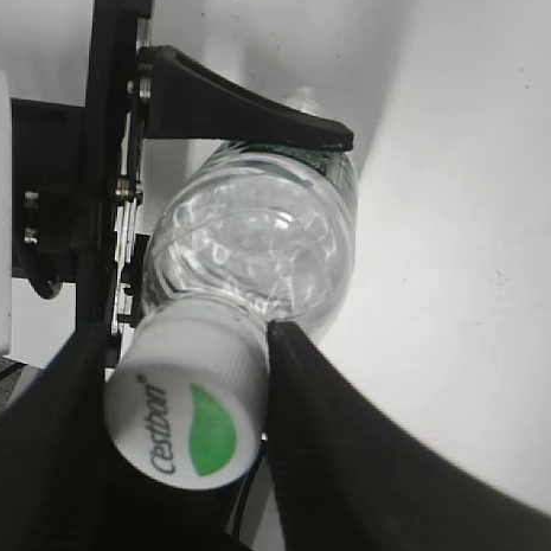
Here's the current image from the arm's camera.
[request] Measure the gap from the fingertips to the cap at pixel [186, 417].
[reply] 1.4 centimeters
